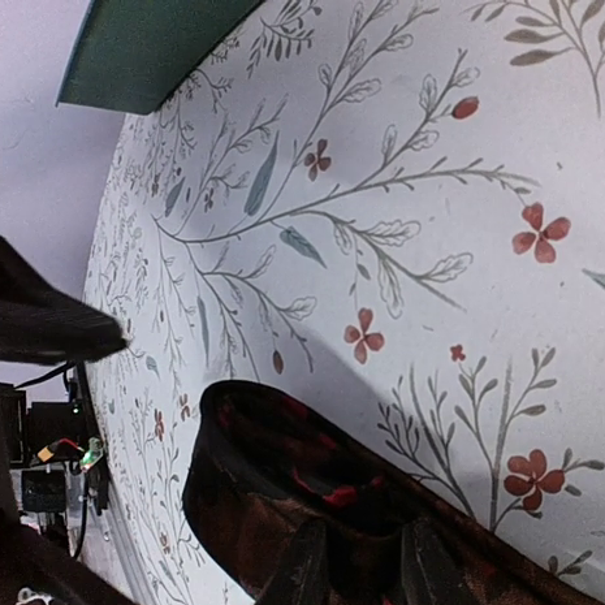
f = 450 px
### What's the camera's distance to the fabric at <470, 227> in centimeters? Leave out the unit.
9.7

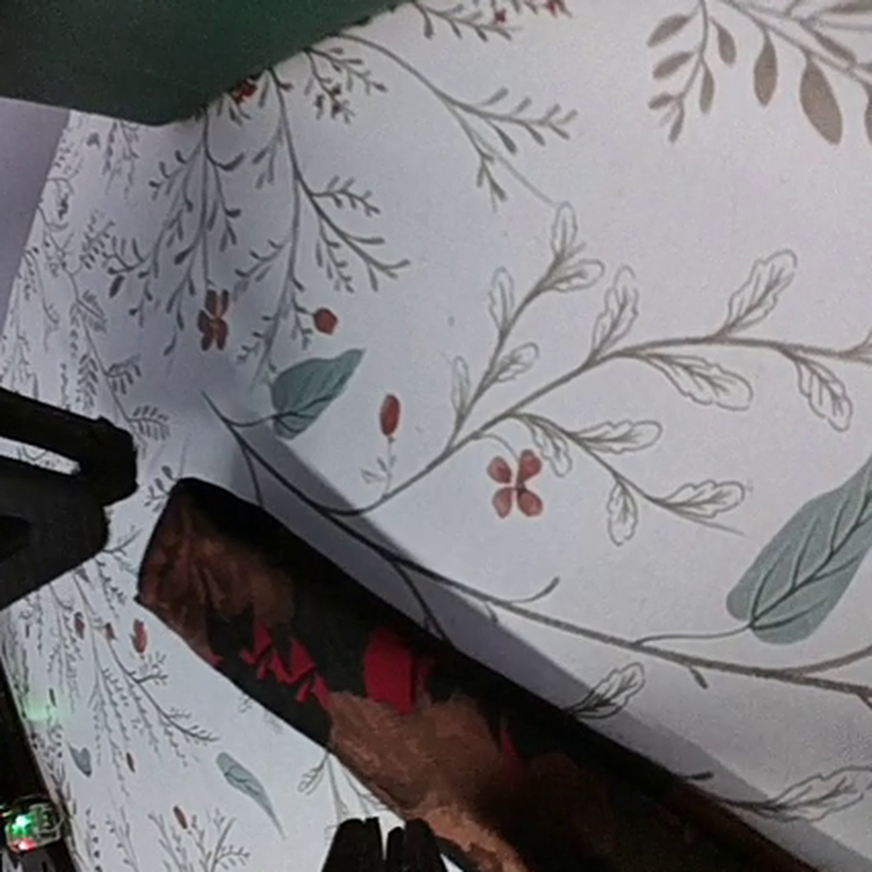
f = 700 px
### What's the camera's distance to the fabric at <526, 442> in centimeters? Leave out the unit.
11.5

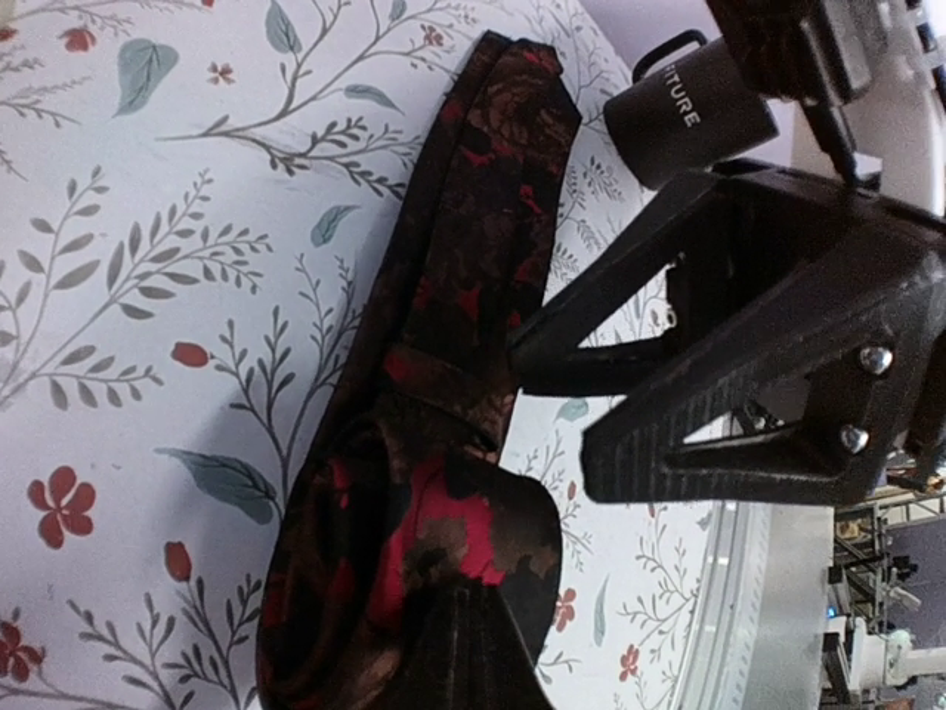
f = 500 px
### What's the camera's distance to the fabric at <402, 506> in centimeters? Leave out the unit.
9.0

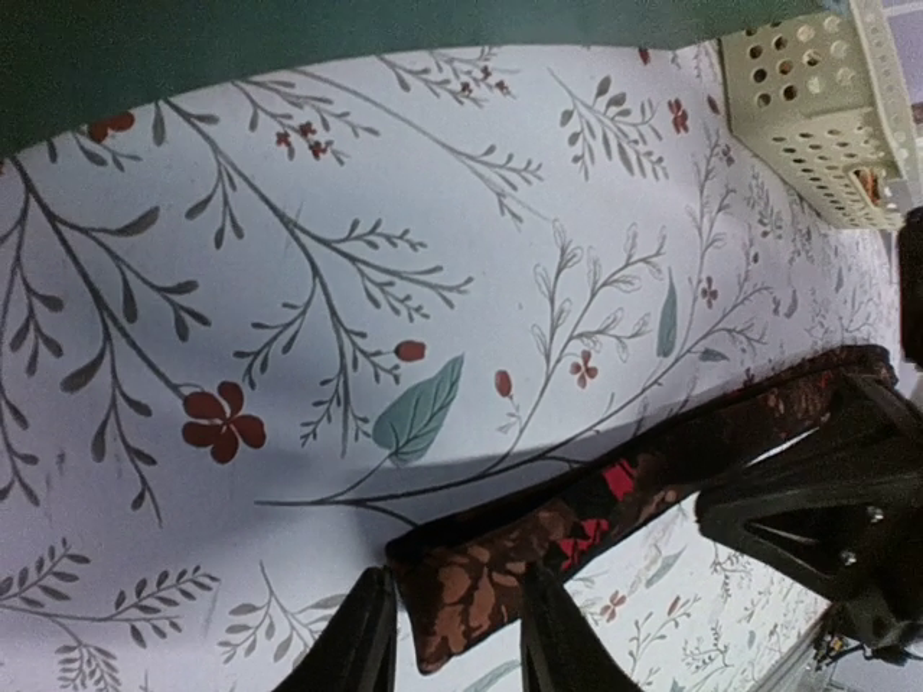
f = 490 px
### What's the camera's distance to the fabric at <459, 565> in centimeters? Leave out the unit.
11.0

